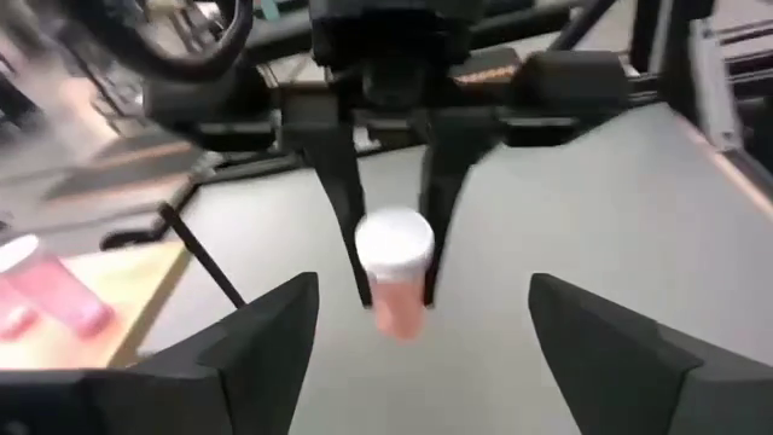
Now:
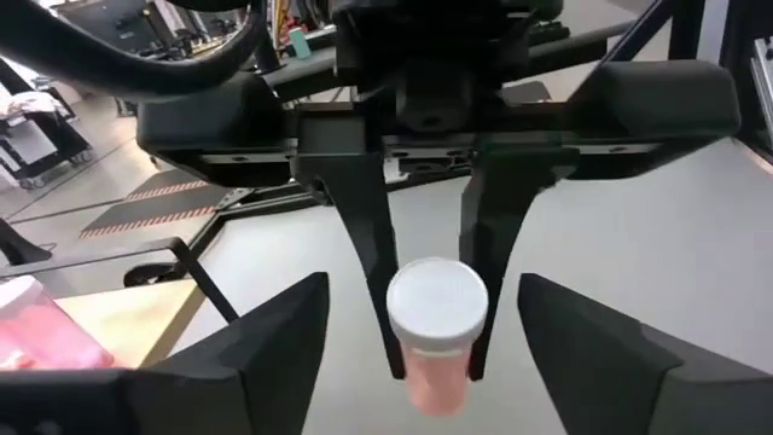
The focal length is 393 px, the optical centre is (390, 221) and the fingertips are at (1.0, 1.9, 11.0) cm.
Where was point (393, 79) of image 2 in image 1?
[360, 63]
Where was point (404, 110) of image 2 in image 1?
[369, 90]
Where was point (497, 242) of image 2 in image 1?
[445, 199]
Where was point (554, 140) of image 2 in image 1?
[491, 115]
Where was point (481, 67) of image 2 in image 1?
[431, 55]
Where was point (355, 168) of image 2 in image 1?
[330, 137]
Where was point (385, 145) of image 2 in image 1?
[355, 117]
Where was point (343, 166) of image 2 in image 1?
[320, 135]
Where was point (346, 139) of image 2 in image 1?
[322, 113]
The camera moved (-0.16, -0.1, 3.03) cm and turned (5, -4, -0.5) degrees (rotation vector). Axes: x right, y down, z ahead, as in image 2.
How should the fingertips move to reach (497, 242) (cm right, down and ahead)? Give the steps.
In image 1: (445, 199)
Lens distortion: small
Without the rotation = (445, 199) rotated by (-5, 4, 0.5) degrees = (473, 234)
Shift in x = 473 - 497 = -24 px
Pixels from centre = 473 - 390 = 83 px
Depth = (focal length × move right - pixels from centre × move ahead) / shift = (393 × (-0.16) - 83 × 3.03) / (-24) = (-62.88 - 251.49) / (-24) = -314.37 / (-24) = 13.1 cm
Right of the camera = (x - centre x) × depth / focal length = (497 - 390) × 13.1 / 393 = 3.6 cm
Down from the camera = (y - centre y) × depth / focal length = (242 - 221) × 13.1 / 393 = 0.7 cm
Offset = (right, down, depth) - fingertips = (3.6, 0.7, 13.1) - (1.0, 1.9, 11.0) = (2.6, -1.2, 2.1) cm
Would closing now pinch that exact spot? no
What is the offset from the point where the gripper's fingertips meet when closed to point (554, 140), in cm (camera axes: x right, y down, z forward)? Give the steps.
In image 1: (491, 115)
Lens distortion: small
Without the rotation = (491, 115) rotated by (-5, 4, 0.5) degrees = (519, 150)
Shift in x = 519 - 554 = -35 px
Pixels from centre = 519 - 390 = 129 px
Depth = (focal length × move right - pixels from centre × move ahead) / shift = (393 × (-0.16) - 129 × 3.03) / (-35) = (-62.88 - 390.87) / (-35) = -453.75 / (-35) = 13.0 cm
Right of the camera = (x - centre x) × depth / focal length = (554 - 390) × 13.0 / 393 = 5.4 cm
Down from the camera = (y - centre y) × depth / focal length = (140 - 221) × 13.0 / 393 = -2.7 cm
Offset = (right, down, depth) - fingertips = (5.4, -2.7, 13.0) - (1.0, 1.9, 11.0) = (4.4, -4.6, 2.0) cm
Would closing now pinch that exact spot? no
